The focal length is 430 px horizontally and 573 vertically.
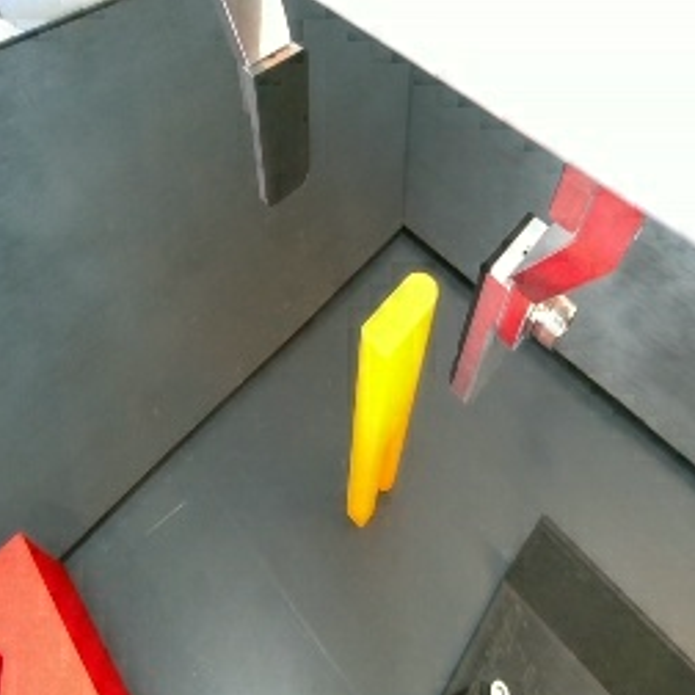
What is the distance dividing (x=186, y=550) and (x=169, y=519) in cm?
2.1

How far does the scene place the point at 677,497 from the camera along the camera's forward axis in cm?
31.1

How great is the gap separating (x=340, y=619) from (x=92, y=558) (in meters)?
0.164

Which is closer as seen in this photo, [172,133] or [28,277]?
[28,277]

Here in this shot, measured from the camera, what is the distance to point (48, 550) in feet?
0.861

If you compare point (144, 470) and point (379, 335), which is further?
point (144, 470)

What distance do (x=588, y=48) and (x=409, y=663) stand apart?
259 millimetres

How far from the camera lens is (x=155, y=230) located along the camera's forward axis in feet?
0.960

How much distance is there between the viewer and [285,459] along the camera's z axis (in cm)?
31.2

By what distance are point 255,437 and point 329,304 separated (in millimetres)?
112

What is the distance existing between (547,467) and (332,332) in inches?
7.23

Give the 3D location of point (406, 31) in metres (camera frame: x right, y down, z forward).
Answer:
(0.012, -0.046, 0.084)

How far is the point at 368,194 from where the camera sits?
15.52 inches

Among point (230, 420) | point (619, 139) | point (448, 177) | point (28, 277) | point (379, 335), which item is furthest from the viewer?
point (448, 177)

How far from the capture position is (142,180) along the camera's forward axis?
0.287 metres

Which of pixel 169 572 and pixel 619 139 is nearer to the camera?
pixel 619 139

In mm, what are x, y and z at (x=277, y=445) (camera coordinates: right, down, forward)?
(-52, 54, 317)

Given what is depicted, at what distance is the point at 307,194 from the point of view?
35.8 centimetres

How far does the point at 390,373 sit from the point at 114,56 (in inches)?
9.59

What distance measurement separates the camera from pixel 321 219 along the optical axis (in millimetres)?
367

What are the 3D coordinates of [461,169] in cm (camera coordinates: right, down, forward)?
(10.4, -12.1, 39.4)

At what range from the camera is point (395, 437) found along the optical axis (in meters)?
0.248

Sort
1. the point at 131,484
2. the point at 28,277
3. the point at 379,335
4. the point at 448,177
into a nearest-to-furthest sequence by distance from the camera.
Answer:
the point at 379,335 → the point at 28,277 → the point at 131,484 → the point at 448,177
